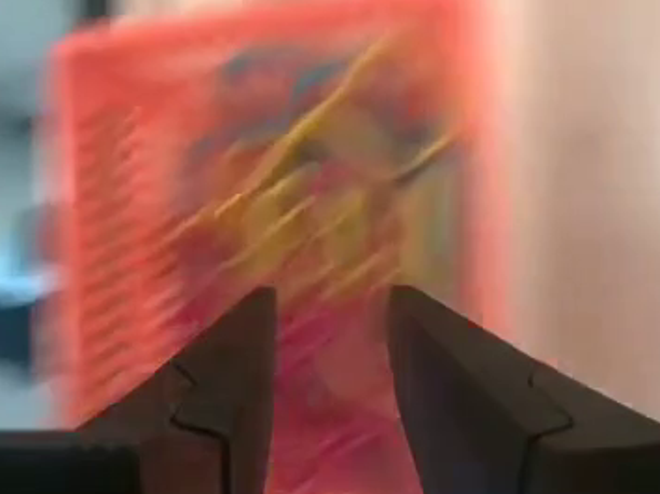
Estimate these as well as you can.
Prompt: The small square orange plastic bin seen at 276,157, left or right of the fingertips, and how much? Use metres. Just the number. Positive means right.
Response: -0.011

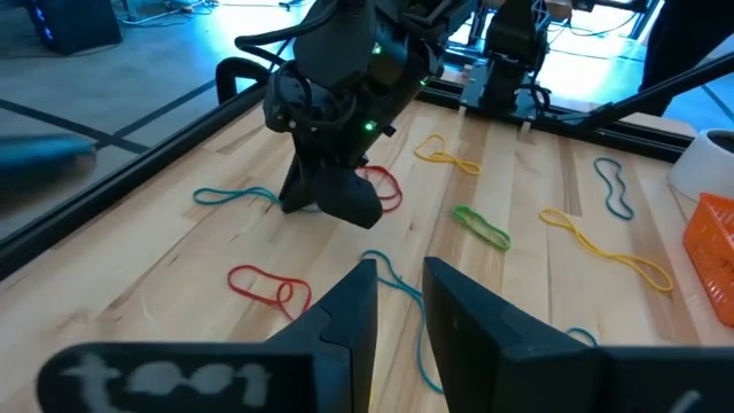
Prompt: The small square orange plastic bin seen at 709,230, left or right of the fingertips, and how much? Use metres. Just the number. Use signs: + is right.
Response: +0.346

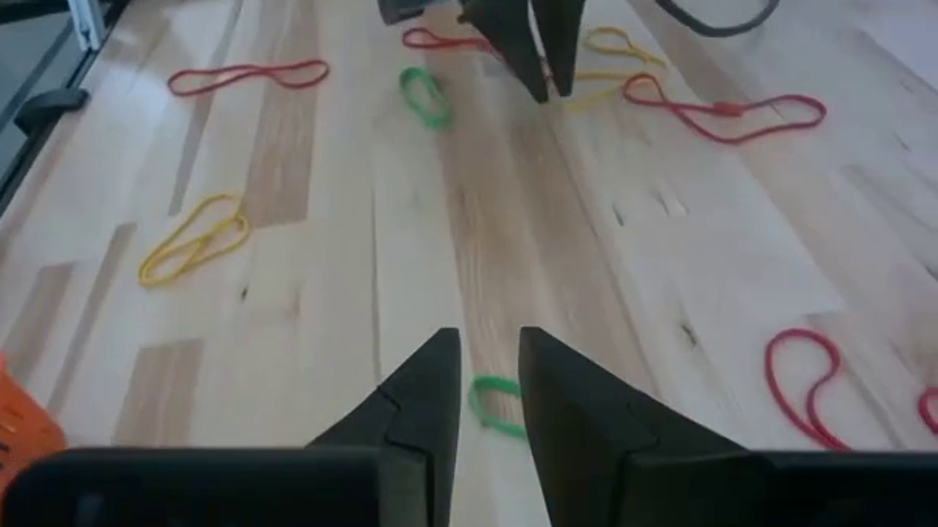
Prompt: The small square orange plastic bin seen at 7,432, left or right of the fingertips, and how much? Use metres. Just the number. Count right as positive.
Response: -0.192

